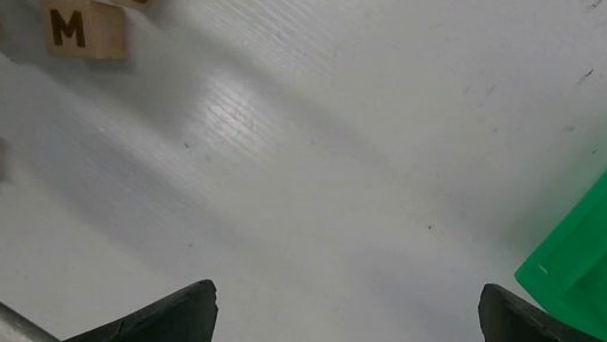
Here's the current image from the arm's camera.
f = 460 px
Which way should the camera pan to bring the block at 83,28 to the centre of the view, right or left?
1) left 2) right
1) left

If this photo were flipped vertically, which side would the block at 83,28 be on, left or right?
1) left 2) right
1) left

